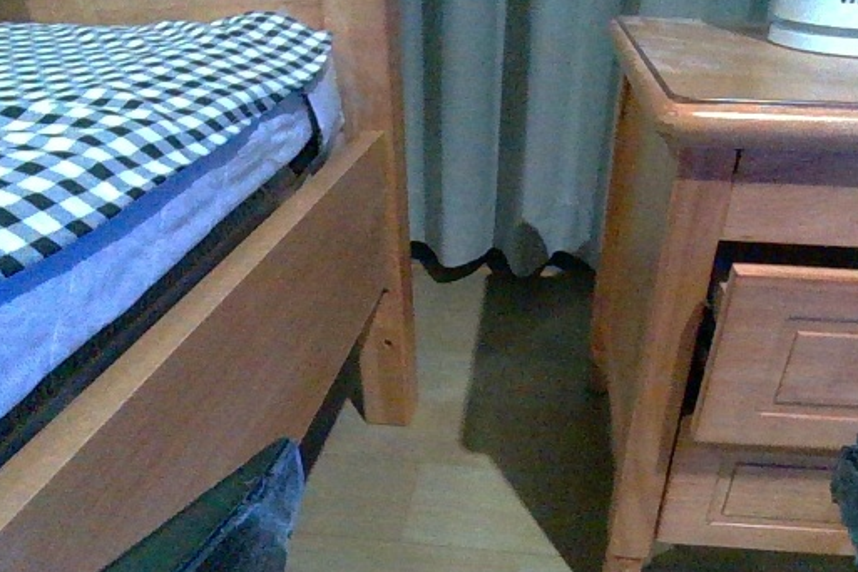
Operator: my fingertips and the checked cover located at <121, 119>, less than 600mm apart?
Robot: yes
